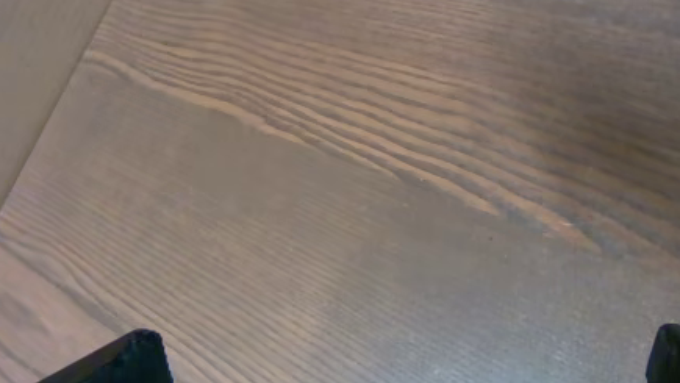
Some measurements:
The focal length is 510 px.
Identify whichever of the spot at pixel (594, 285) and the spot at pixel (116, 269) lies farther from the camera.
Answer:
spot at pixel (116, 269)
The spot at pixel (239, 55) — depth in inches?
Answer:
17.2
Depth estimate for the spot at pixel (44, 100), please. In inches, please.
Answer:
20.7
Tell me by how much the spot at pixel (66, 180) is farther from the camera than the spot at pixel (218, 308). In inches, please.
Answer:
4.4
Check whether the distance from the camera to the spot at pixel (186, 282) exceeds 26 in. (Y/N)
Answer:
N
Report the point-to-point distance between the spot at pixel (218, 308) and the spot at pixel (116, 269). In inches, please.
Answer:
4.4
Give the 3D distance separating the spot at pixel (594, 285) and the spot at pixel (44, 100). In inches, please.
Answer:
20.4
